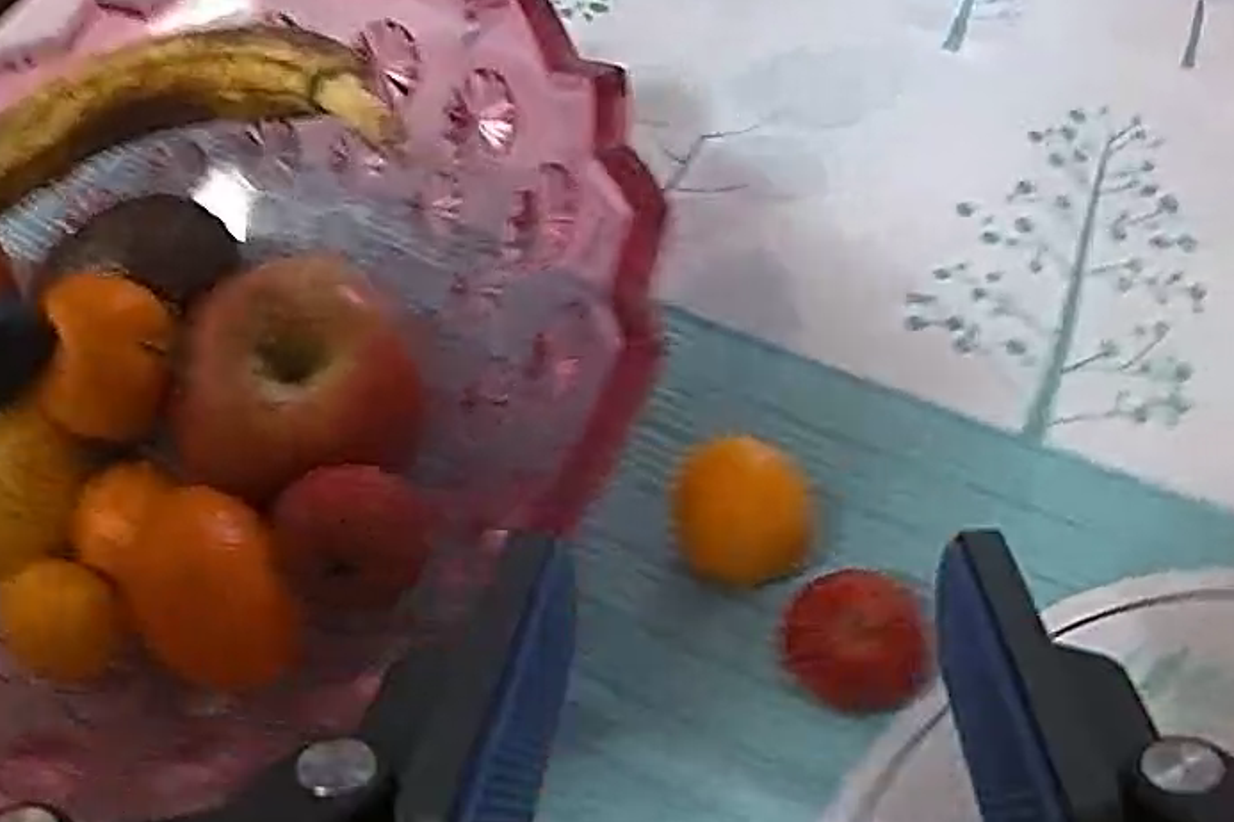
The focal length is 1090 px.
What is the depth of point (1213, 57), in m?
0.363
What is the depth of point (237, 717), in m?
0.208
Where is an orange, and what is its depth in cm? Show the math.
Position in the image: (734, 499)
Edges: (726, 436), (756, 584)
Size in pixels = √((756 - 726)² + (584 - 436)²) = 151 px
Physical size ≈ 3.5 cm
Depth = focal length × physical size / size in pixels = 1090 × 3.5 / 151 = 25.3 cm
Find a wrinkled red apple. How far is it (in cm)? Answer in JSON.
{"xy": [300, 370], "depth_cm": 23.5}
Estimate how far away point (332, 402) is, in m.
0.232
